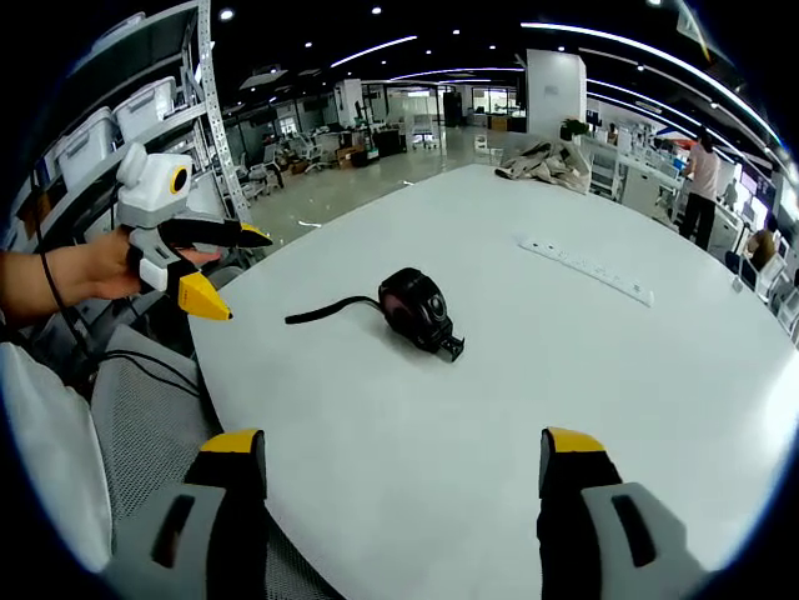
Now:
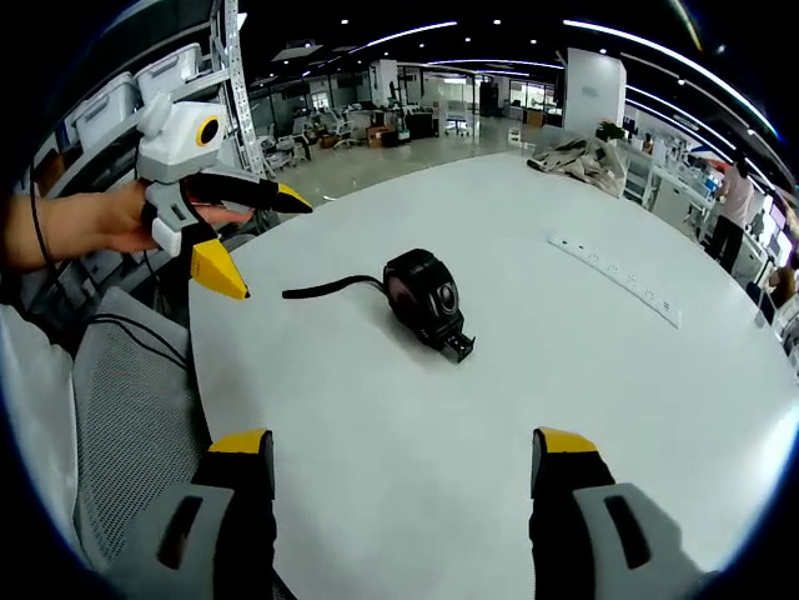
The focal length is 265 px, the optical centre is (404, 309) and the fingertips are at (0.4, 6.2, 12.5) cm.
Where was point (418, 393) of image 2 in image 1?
[421, 392]
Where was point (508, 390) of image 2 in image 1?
[499, 381]
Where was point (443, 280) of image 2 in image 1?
[432, 292]
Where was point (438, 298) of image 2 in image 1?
[430, 308]
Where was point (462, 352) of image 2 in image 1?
[455, 352]
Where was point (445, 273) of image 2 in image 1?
[432, 286]
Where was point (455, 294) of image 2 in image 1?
[443, 303]
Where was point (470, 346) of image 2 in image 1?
[460, 346]
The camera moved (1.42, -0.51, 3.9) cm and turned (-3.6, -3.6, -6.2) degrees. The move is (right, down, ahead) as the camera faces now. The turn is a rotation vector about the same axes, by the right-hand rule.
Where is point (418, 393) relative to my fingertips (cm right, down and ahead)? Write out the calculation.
Same point in image 1: (421, 392)
Lens distortion: small
Without the rotation = (421, 392) rotated by (3.6, 3.6, 6.2) degrees = (429, 377)
Disparity in y = 377 - 393 = -16 px
Pixels from centre = 377 - 309 = 68 px
Depth = (focal length * move down - pixels from centre * move ahead) / disparity = (265 * (-0.51) - 68 * 3.9) / (-16) = (-135.15 - 265.2) / (-16) = -400.35 / (-16) = 25.0 cm
Right of the camera ~ 1.4 cm
Down from the camera ~ 8.2 cm
Offset = (right, down, depth) - fingertips = (1.4, 8.2, 25.0) - (0.4, 6.2, 12.5) = (1.0, 2.0, 12.5) cm
Would the fingertips close on that exact spot? no
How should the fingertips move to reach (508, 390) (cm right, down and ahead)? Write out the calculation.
Same point in image 1: (499, 381)
Lens distortion: too large to triangulate
Depth by eye ~ 23.8 cm
Right of the camera ~ 10.3 cm
Down from the camera ~ 8.0 cm
Offset = (right, down, depth) - fingertips = (10.3, 8.0, 23.8) - (0.4, 6.2, 12.5) = (9.9, 1.8, 11.3) cm
Would the fingertips close on that exact spot? no
